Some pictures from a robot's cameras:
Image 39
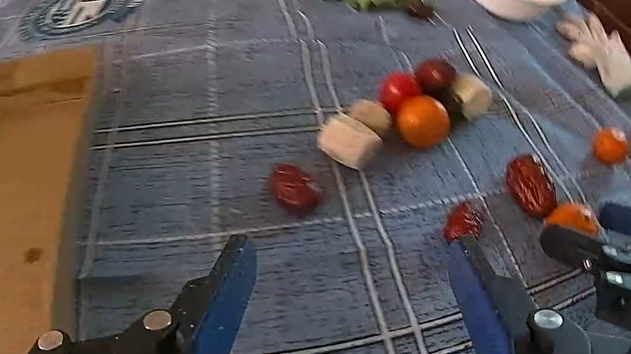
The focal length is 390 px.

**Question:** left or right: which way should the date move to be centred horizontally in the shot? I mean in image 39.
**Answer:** left

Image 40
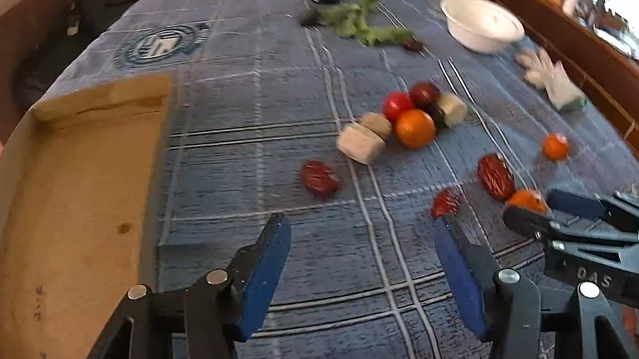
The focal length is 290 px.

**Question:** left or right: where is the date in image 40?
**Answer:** right

